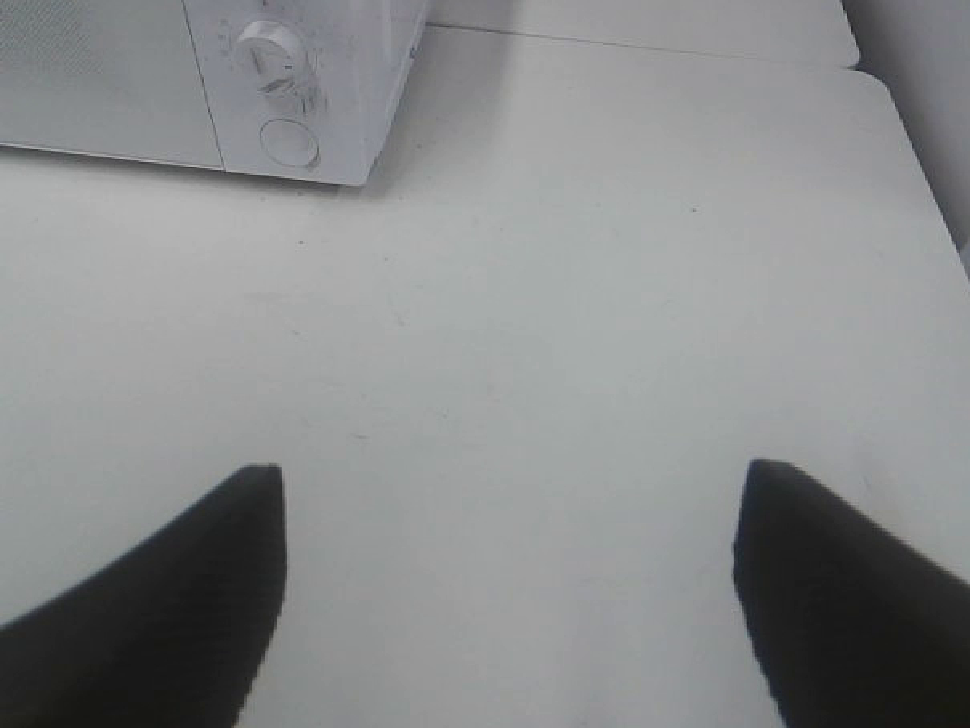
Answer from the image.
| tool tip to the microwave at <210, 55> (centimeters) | 42.3 |
